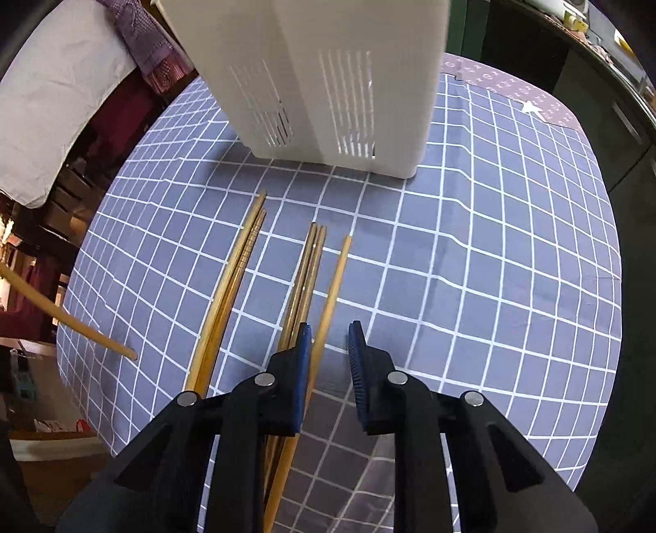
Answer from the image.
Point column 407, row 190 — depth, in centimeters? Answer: 15.9 centimeters
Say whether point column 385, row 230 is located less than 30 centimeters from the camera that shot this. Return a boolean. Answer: true
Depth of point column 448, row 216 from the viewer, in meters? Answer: 0.149 meters
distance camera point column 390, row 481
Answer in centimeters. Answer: 10.7 centimeters
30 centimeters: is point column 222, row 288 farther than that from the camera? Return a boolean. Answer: false
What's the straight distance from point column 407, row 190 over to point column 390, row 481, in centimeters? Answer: 18.6 centimeters
